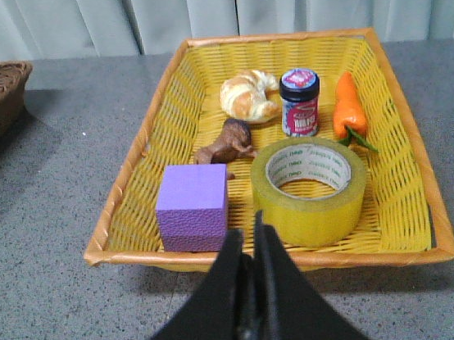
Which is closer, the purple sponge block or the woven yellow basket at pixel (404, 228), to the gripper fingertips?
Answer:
the purple sponge block
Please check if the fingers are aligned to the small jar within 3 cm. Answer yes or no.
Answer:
no
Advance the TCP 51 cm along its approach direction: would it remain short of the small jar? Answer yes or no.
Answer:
no
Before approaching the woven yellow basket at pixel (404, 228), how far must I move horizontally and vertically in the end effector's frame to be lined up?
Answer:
right: 13.6 cm, down: 12.0 cm
